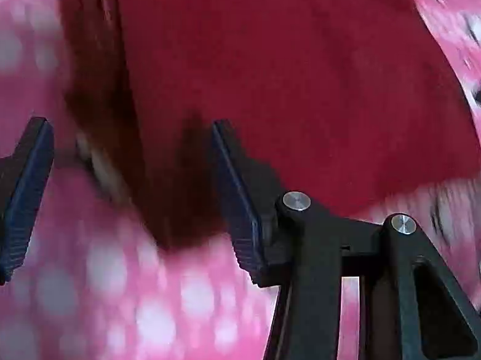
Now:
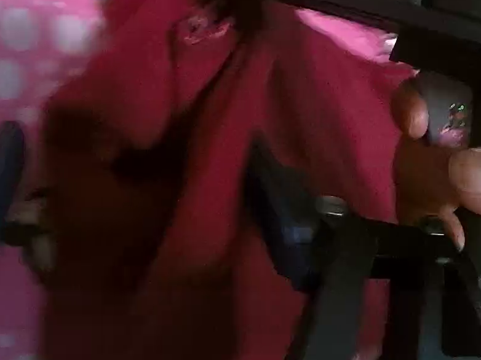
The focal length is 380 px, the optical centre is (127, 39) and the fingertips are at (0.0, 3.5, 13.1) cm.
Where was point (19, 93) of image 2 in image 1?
[58, 66]
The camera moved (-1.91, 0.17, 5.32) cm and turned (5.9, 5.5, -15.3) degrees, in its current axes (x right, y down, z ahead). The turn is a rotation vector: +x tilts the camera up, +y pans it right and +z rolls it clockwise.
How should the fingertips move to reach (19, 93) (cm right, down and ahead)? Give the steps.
In image 1: (58, 66)
Lens distortion: too large to triangulate
Depth ≈ 12.8 cm
Right of the camera ≈ -3.8 cm
Down from the camera ≈ 1.9 cm
Offset = (right, down, depth) - fingertips = (-3.8, 1.9, 12.8) - (0.0, 3.5, 13.1) = (-3.8, -1.6, -0.3) cm
Between the fingers? maybe
